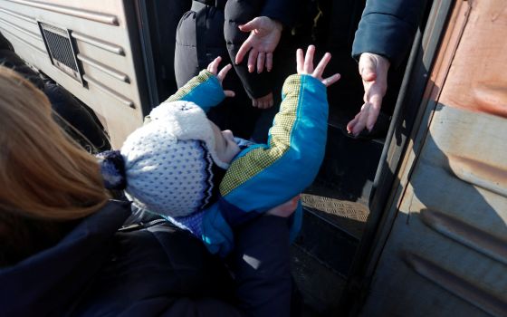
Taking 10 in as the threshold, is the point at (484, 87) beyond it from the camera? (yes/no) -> Yes.
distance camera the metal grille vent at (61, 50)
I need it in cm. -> Its depth is about 170.6 cm.
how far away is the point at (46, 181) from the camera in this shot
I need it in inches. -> I'd estimate 19.2 in.
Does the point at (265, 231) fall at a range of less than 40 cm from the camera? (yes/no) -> No.
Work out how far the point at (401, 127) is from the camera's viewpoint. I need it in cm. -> Maybe 75.5 cm.
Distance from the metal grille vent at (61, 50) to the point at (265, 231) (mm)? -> Straight line: 1409 mm.
